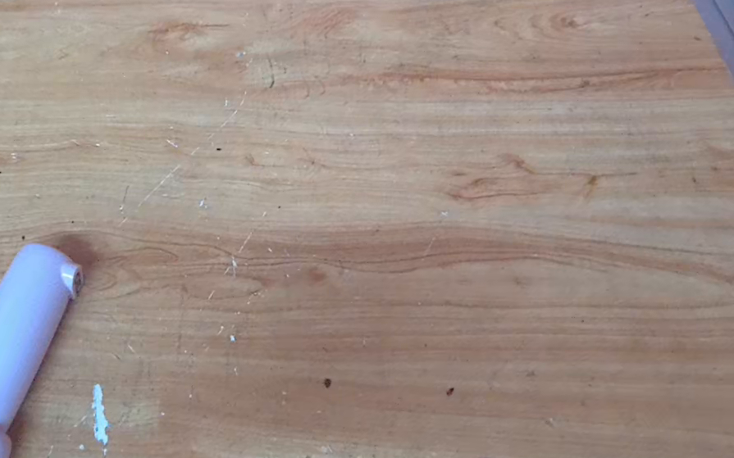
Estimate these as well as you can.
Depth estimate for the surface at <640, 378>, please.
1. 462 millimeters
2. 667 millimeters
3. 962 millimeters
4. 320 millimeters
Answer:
4
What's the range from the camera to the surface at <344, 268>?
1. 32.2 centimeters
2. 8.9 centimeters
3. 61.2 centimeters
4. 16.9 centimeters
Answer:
1
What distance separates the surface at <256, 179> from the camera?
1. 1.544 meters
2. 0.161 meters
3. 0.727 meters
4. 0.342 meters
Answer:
4
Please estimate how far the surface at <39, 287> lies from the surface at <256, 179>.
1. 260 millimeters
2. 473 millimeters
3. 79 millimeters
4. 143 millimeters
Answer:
4
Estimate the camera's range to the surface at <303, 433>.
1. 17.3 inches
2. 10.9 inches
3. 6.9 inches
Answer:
2
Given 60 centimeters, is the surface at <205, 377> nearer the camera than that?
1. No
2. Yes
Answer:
2
